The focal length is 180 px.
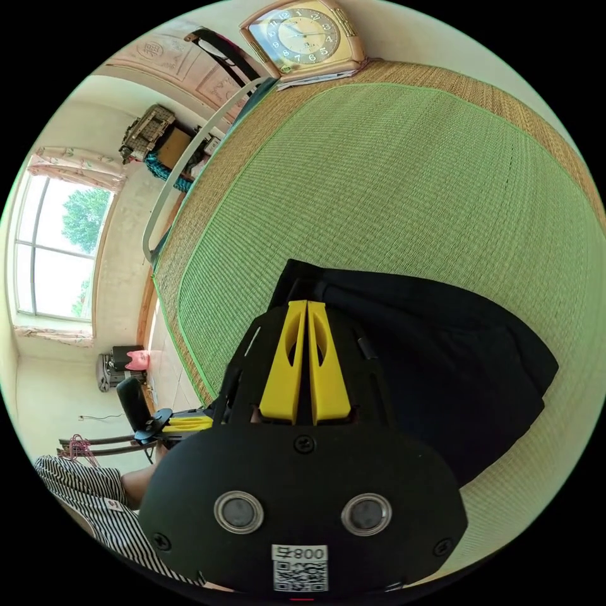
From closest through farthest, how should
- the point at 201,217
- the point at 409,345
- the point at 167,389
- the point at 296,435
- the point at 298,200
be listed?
the point at 296,435 < the point at 409,345 < the point at 298,200 < the point at 201,217 < the point at 167,389

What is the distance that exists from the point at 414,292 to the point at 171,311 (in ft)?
1.824

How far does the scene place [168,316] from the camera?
43.5 centimetres

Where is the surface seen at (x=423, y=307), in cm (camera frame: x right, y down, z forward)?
(11.0, -0.2, 13.5)

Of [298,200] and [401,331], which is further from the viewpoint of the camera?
[298,200]

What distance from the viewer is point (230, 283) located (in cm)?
29.1

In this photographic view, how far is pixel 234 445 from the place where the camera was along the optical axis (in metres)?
0.044

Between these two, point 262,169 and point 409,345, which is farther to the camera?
point 262,169

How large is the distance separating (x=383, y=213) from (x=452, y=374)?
0.607ft

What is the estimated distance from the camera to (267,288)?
0.245m

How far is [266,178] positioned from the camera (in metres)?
0.286

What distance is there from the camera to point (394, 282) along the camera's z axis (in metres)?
0.149

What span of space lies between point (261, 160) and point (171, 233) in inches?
17.78

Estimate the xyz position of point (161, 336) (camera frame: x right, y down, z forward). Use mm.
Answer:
(-2133, 409, 2185)

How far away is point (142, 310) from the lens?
96.61 inches

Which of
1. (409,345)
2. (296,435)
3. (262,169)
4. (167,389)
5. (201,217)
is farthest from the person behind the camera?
(167,389)

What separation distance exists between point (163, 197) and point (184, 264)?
37.4 centimetres

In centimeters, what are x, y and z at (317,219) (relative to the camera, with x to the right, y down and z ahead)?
(2.4, -12.0, 21.8)

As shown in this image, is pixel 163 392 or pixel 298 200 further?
pixel 163 392

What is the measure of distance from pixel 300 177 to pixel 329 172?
0.052m

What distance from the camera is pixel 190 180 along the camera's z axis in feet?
4.495

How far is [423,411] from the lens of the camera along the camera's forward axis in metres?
0.125

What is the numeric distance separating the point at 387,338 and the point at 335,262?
10.3cm
